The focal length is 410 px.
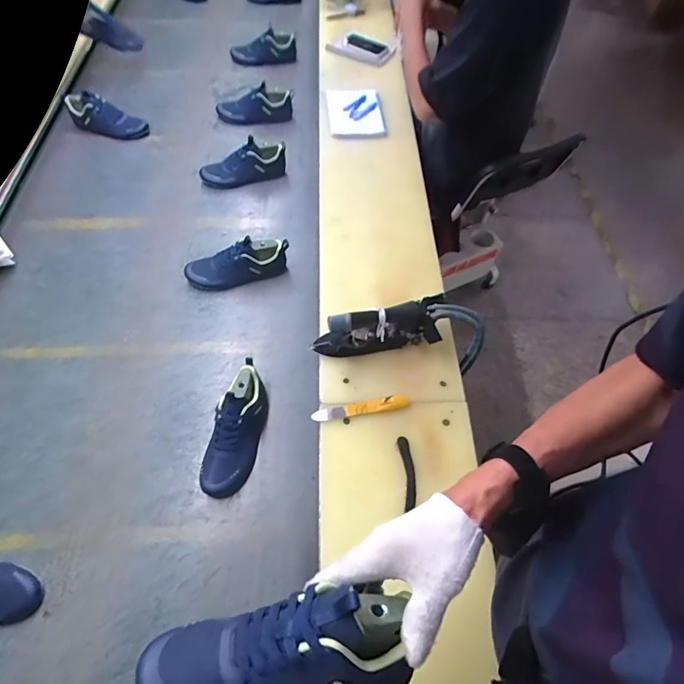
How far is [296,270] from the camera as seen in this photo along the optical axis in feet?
3.166

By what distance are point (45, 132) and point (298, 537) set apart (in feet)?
4.392

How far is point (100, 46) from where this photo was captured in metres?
1.388

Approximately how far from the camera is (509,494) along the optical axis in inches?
14.21

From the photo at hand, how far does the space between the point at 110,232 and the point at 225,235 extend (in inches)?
11.09

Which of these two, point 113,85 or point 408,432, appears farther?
point 113,85

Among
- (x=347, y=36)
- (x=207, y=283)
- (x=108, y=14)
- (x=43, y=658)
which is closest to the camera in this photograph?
(x=43, y=658)

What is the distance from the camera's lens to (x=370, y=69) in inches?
60.33

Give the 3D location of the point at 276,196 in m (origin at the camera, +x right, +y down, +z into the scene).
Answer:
(-0.178, -0.394, 1.104)

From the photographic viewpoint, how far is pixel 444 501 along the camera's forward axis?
35.9 cm

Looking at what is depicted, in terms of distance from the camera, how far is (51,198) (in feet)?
3.469

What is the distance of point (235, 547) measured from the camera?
2.193ft

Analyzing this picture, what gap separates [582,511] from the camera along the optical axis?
1.359 feet

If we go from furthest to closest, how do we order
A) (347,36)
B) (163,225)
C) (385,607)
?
(347,36)
(163,225)
(385,607)

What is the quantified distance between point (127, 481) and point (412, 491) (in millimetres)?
493

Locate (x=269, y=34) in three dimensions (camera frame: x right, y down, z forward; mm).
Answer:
(-273, -1162, 1542)

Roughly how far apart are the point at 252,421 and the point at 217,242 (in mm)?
501

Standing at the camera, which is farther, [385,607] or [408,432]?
[408,432]

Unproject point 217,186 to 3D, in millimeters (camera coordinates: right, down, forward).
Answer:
(-339, -423, 1113)

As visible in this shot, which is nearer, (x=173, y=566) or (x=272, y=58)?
(x=173, y=566)

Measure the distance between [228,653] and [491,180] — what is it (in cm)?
129.9

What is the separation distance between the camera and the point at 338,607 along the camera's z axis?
0.309 metres

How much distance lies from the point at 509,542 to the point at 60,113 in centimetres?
160.9
